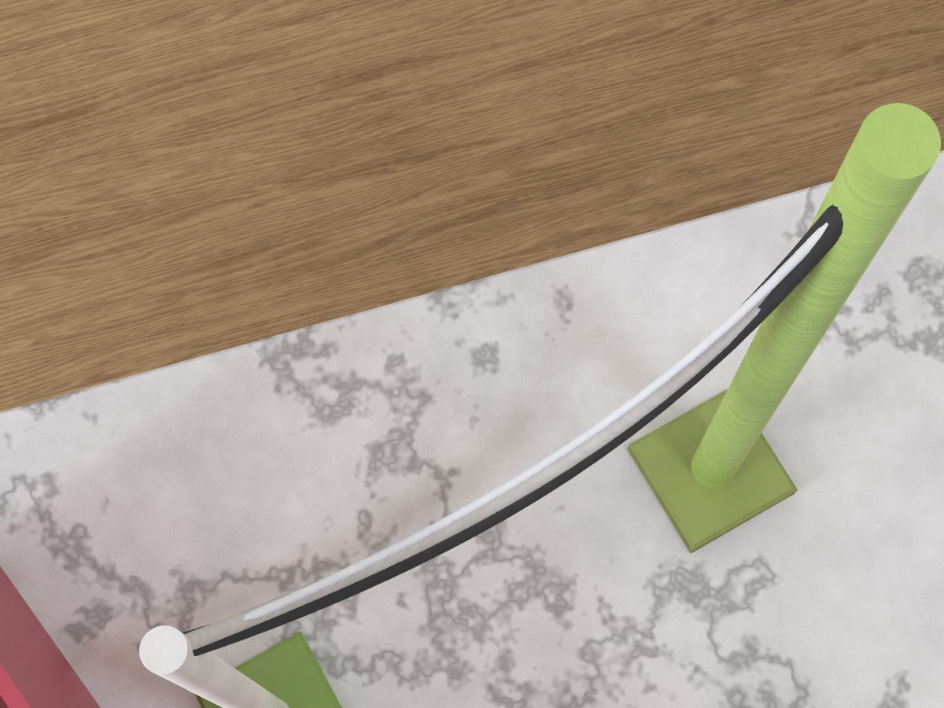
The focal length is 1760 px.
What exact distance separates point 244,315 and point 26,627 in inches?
37.33

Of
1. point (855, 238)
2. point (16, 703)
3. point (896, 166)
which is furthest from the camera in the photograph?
point (16, 703)

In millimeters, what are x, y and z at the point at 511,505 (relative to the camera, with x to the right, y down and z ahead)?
(15, 57, 659)

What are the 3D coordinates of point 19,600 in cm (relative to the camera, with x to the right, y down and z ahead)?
(-22.4, 12.2, 86.7)

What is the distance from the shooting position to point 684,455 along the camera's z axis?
884 millimetres

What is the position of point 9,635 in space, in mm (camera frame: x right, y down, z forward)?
(-203, 123, 772)

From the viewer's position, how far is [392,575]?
25.36 inches

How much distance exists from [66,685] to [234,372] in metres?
0.18

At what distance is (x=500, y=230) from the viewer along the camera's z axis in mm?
1784

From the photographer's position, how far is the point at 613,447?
64.8 centimetres

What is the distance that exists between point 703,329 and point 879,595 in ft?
0.53

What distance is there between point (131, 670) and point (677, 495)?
0.937ft

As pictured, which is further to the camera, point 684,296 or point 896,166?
point 684,296

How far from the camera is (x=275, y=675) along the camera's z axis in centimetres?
85.7

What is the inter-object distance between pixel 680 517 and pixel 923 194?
0.732 ft

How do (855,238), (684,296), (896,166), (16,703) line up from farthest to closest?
(684,296) > (16,703) > (855,238) > (896,166)

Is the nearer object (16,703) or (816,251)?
(816,251)

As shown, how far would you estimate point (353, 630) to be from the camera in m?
0.88

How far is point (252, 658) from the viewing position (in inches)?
33.91

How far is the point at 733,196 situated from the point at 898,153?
1.33 m

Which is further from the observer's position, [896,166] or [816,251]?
[816,251]

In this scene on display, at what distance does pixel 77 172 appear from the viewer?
180.7 centimetres

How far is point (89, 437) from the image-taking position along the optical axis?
90.6cm
